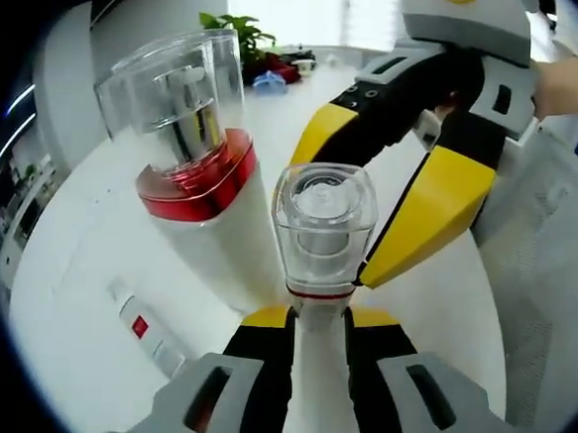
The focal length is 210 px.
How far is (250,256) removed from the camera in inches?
3.07

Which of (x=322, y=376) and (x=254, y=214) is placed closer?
(x=254, y=214)

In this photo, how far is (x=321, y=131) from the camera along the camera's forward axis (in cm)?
7.7

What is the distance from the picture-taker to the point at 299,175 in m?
0.066

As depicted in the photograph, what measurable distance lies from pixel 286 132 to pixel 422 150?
25.3 centimetres

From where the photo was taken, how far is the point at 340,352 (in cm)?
12.4

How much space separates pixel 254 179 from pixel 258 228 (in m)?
0.018

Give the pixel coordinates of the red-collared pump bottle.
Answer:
[198,186]

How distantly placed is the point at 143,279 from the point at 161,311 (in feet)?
0.155

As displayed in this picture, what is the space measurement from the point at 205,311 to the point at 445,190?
179 mm

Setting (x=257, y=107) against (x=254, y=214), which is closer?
(x=254, y=214)

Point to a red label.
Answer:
(142, 328)

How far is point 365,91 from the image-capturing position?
0.076 meters

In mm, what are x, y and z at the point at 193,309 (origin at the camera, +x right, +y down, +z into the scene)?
(-84, 79, 154)

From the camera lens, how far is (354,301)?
0.493ft

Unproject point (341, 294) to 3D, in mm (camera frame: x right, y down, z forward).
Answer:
(20, 30, 75)

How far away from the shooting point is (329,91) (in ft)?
1.938

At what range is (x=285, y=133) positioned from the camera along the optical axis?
363mm
